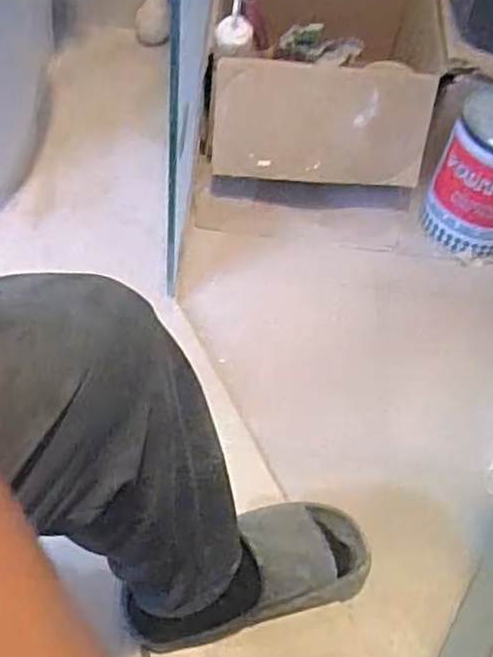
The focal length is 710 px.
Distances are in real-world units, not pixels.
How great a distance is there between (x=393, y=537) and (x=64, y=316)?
2.125 feet

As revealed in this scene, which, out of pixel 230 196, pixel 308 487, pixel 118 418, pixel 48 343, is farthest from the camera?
pixel 230 196

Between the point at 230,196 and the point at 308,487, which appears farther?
the point at 230,196

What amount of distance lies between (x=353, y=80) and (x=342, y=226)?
0.226m

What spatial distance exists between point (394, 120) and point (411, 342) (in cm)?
35.0

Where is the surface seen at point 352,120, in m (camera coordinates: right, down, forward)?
(0.165, -0.328, 1.161)

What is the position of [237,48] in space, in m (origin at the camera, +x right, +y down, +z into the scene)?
(-0.016, -0.428, 1.116)

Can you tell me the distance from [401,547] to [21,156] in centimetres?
95.6

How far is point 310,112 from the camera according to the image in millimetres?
1169

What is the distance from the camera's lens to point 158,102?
1365 mm

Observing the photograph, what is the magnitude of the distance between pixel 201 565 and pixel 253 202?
741mm

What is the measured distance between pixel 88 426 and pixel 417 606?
585mm

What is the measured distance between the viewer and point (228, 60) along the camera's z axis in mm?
1123

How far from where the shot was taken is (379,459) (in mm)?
970

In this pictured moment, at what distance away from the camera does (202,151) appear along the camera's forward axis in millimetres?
1239

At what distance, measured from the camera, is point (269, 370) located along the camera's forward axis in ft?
3.521

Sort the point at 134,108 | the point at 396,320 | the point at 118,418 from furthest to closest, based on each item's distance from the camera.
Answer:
1. the point at 134,108
2. the point at 396,320
3. the point at 118,418

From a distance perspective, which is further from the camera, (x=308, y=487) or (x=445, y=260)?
(x=445, y=260)

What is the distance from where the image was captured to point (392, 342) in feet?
3.564

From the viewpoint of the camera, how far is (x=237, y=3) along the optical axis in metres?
1.137

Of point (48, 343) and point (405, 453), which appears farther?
point (405, 453)

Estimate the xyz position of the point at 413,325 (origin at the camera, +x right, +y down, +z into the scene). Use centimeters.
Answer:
(25.0, -0.3, 110.5)

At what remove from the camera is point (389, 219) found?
1205mm
